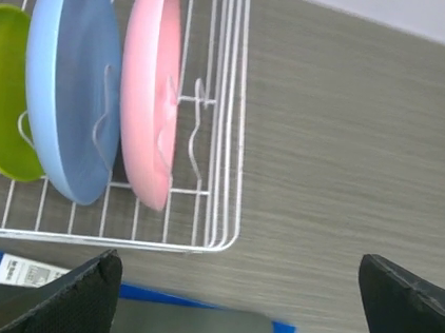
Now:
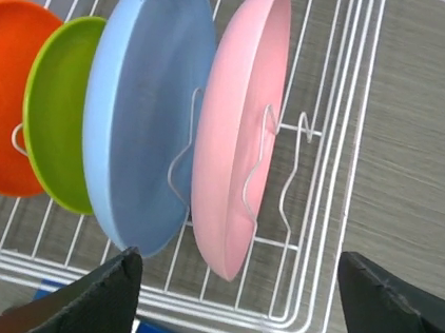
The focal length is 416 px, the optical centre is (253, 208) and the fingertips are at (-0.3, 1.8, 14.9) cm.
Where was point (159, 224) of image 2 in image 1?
[92, 183]
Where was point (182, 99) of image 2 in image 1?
[95, 75]
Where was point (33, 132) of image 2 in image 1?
out of view
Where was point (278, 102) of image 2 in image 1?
[177, 79]
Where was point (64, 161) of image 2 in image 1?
out of view
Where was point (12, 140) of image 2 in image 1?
out of view
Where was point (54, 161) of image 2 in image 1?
out of view
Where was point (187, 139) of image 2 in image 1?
[103, 109]
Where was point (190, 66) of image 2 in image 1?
[97, 48]
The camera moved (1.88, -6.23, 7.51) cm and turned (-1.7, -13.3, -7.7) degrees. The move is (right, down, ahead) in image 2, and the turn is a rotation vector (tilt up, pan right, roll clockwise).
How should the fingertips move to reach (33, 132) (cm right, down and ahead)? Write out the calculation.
In image 1: out of view, so can't triangulate
Depth ≈ 26.6 cm
Right of the camera ≈ -14.2 cm
Down from the camera ≈ -5.0 cm
From the fingertips = (right, down, depth) − fingertips = (-14.2, -5.0, 26.6) − (-0.3, 1.8, 14.9) = (-13.9, -6.8, 11.7) cm
Would the fingertips close on that exact spot? no
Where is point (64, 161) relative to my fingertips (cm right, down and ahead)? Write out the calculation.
In image 1: out of view, so can't triangulate
Depth ≈ 29.6 cm
Right of the camera = (x − centre x) × depth ÷ focal length = (64 − 253) × 29.6 ÷ 416 = -13.4 cm
Down from the camera = (y − centre y) × depth ÷ focal length = (161 − 208) × 29.6 ÷ 416 = -3.3 cm
From the fingertips = (right, down, depth) − fingertips = (-13.4, -3.3, 29.6) − (-0.3, 1.8, 14.9) = (-13.1, -5.1, 14.7) cm
Would the fingertips close on that exact spot? no
